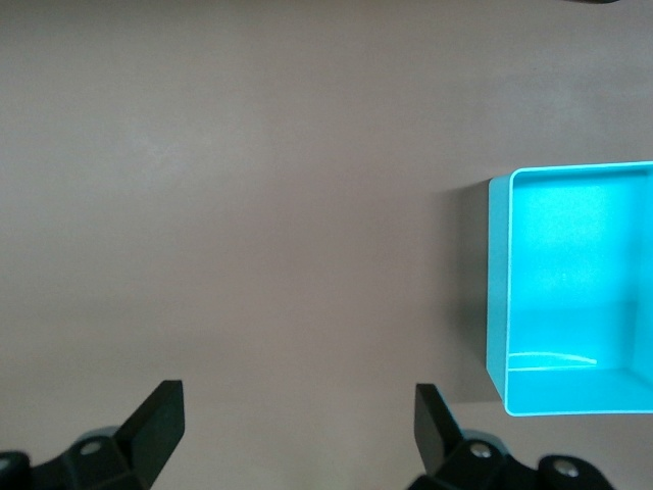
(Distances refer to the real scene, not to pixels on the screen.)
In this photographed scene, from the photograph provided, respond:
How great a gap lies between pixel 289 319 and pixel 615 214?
0.50 metres

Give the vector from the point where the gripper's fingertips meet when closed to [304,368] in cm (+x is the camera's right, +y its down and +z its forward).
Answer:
(-2.8, 13.2, 45.9)

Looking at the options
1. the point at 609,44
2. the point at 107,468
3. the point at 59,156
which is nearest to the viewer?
the point at 107,468

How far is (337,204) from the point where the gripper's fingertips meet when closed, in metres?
0.43

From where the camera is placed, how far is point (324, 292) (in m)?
0.60

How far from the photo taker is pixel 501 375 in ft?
1.69

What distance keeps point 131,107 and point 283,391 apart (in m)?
0.49

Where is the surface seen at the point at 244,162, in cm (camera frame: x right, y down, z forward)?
(-12.4, -12.3, 57.8)

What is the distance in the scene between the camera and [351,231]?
586 mm

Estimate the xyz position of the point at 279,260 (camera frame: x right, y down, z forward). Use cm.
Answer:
(-7.6, 2.1, 59.8)

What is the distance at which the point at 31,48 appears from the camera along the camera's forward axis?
22.34 inches

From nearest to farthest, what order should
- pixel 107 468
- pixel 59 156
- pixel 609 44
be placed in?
pixel 107 468 → pixel 609 44 → pixel 59 156

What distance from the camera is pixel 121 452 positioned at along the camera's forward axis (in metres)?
0.11

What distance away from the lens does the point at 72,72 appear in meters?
0.57

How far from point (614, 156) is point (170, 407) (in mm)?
645

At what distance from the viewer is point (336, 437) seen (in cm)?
63.8

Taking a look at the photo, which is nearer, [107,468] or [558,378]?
[107,468]

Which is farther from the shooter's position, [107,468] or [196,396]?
[196,396]

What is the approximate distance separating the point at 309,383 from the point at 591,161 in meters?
0.53

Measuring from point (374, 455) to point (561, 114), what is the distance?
58.9 cm

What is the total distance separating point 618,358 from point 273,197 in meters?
0.58

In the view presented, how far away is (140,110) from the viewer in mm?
574

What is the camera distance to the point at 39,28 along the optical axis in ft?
1.85

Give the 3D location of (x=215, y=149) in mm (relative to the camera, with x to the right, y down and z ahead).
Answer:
(-166, -142, 577)

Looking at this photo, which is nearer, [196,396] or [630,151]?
[630,151]

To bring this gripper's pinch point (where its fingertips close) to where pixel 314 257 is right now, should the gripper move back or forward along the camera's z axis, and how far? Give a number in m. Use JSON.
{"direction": "forward", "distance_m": 0.431}

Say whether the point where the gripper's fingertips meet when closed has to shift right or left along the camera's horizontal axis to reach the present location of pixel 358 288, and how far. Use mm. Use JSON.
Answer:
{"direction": "right", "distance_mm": 56}
